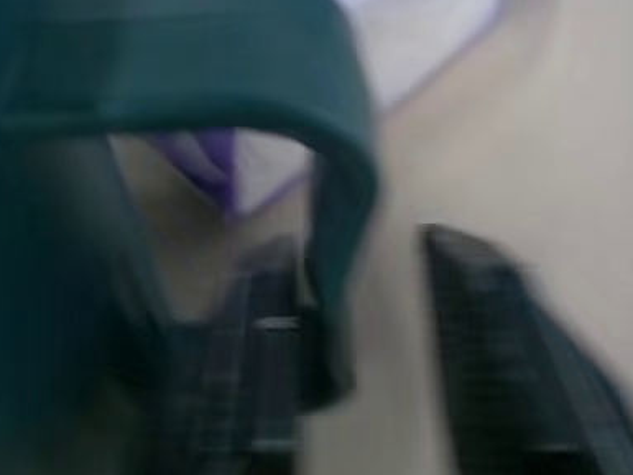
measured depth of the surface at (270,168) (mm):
126
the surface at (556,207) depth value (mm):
138
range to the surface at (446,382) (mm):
84
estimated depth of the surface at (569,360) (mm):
71
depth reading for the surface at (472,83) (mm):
158
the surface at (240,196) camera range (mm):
127
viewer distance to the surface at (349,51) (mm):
67
